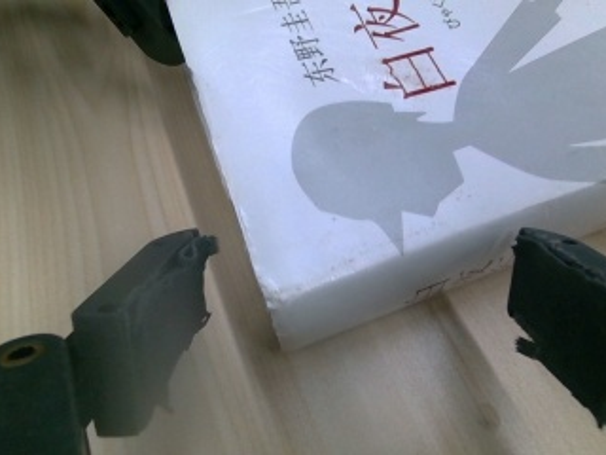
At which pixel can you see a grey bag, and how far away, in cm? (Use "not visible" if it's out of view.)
not visible
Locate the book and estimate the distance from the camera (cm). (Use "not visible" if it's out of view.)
(449, 124), 9.1 cm
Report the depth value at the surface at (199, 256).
8.7 cm
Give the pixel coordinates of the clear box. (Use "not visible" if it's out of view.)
not visible
